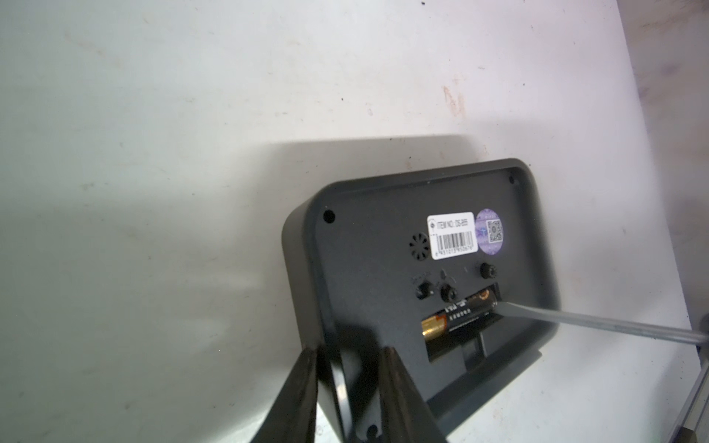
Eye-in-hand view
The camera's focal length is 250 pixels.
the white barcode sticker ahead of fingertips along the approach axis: 45mm
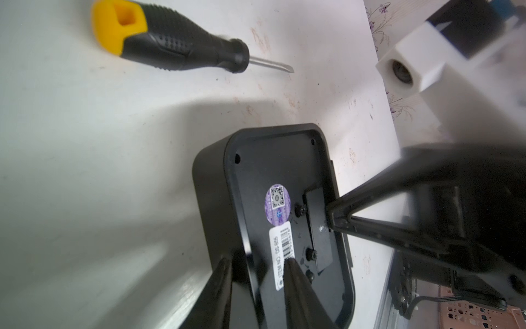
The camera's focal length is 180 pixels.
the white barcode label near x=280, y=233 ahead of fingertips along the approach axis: 13mm
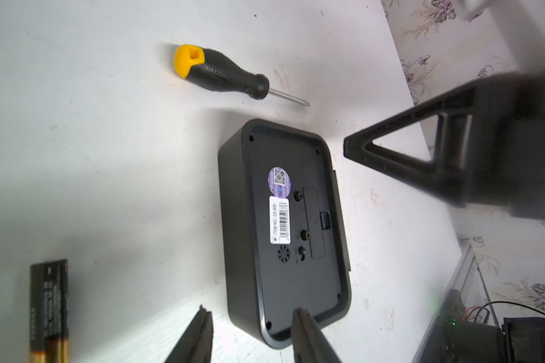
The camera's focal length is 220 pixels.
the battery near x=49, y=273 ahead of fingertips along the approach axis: 15mm
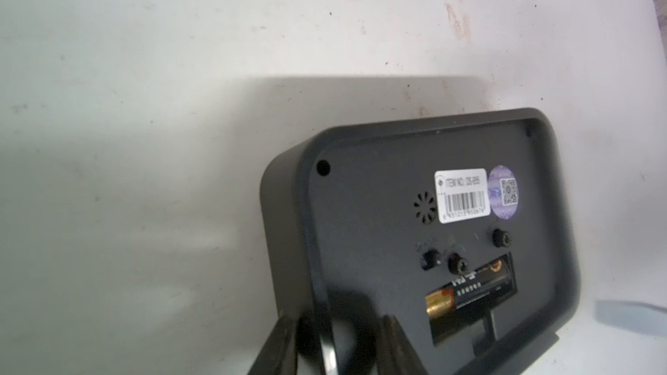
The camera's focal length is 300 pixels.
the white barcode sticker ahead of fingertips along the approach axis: 44mm
